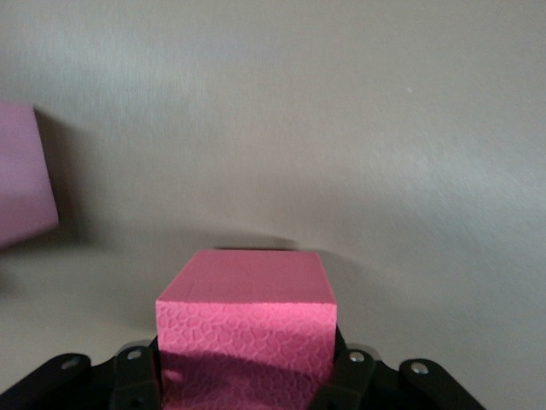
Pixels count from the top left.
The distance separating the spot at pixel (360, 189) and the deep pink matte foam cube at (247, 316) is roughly 10.0 cm.
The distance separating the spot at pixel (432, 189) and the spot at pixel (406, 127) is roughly 3.6 cm.
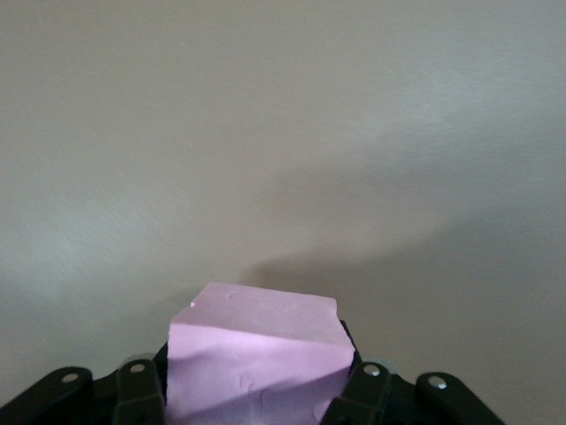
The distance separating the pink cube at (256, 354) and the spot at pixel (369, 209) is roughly 12.6 cm.
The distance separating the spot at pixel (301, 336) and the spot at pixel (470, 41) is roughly 20.8 cm.
